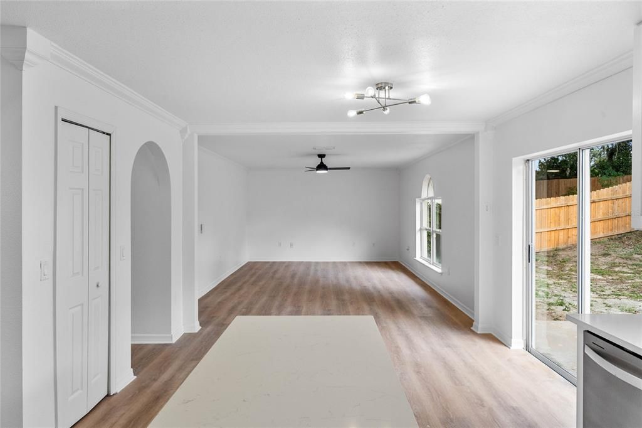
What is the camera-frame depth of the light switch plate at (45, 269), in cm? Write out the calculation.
Edge pixels: (44, 260), (44, 281)
Physical span across the view ≈ 12.2 cm
Apparent span = 281 − 260 = 21 px
Focal length ≈ 370 px
Depth = focal length × physical span / apparent span = 370 × 12.2 / 21 = 215.0 cm
